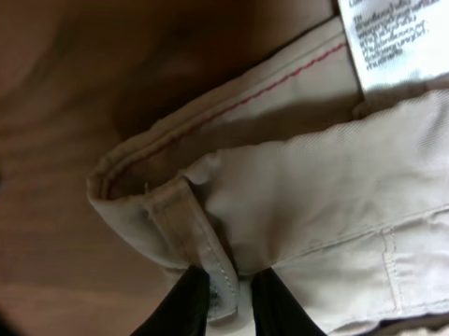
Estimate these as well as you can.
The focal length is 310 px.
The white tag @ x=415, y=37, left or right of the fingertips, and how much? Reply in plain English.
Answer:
That's 47 millimeters right.
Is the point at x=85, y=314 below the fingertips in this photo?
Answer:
Yes.
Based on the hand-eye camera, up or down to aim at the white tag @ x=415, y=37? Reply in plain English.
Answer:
Needs to go up.
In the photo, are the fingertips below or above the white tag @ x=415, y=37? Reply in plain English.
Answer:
The fingertips appear below the white tag @ x=415, y=37 in the photo.
